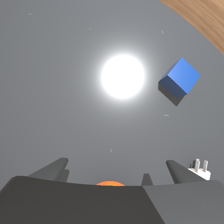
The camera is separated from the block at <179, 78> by 16.6 cm.
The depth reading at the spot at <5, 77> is 18.8 cm.
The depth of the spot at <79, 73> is 19.3 cm.
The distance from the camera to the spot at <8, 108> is 18.6 cm.
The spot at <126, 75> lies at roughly 19.5 cm from the camera.
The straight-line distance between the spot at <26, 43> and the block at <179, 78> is 21.0 cm.
